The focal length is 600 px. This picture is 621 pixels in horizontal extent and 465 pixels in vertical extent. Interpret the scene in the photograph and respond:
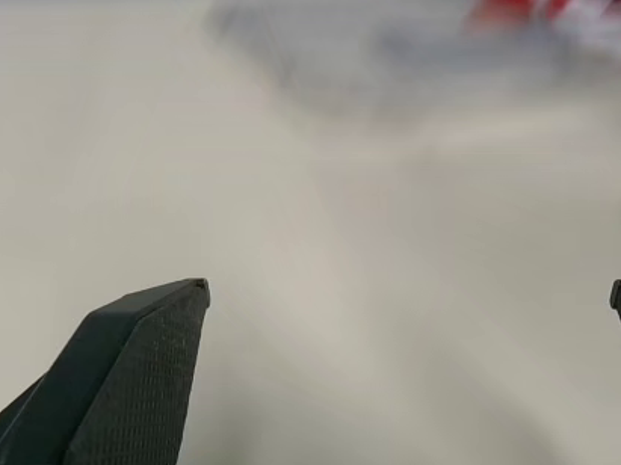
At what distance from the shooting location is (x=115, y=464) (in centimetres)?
6.7

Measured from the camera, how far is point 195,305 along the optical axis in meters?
0.10

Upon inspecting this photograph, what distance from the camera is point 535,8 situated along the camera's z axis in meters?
0.47

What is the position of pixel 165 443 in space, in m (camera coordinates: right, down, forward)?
(-0.019, 0.029, 0.081)

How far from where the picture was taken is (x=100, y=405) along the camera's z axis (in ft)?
0.21

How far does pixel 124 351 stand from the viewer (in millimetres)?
71

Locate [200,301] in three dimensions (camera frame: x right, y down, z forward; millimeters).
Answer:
(-18, 11, 99)

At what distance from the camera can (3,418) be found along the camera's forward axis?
2.54 inches

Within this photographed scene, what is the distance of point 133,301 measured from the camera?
0.279 feet

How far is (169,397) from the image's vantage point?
3.30 inches

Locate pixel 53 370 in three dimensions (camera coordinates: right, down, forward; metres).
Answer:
(-0.029, 0.016, 0.069)

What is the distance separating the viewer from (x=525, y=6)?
0.48 m
